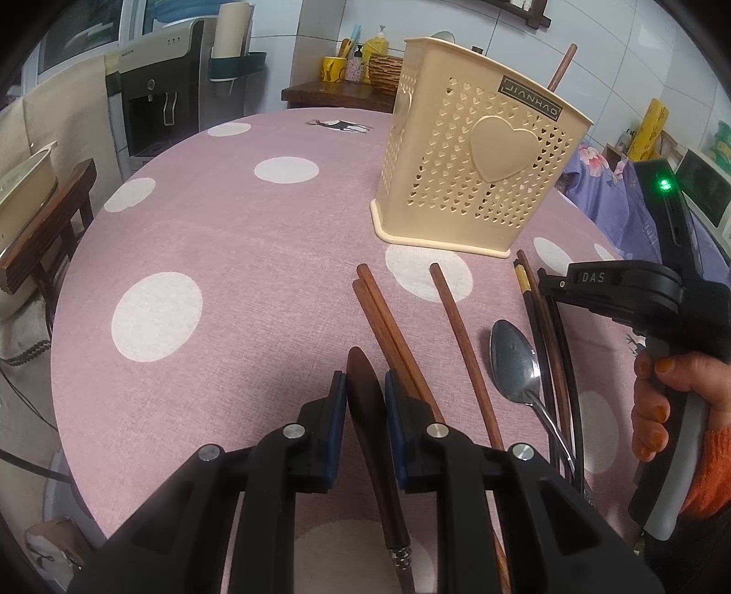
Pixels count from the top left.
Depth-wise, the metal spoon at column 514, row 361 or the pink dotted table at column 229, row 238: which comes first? Of the pink dotted table at column 229, row 238 and the metal spoon at column 514, row 361, the one nearer the lens is the metal spoon.
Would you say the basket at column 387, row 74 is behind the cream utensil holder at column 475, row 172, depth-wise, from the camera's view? Yes
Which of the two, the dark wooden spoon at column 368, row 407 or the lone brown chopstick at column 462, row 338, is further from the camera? Of the dark wooden spoon at column 368, row 407 and the lone brown chopstick at column 462, row 338, the camera is farther from the lone brown chopstick.
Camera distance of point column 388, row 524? Measured from the camera, point column 388, row 524 is 8.9cm away.
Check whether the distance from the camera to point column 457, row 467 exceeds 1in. Yes
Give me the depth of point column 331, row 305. In this image, the depth of point column 331, row 305 is roughly 16.8cm.
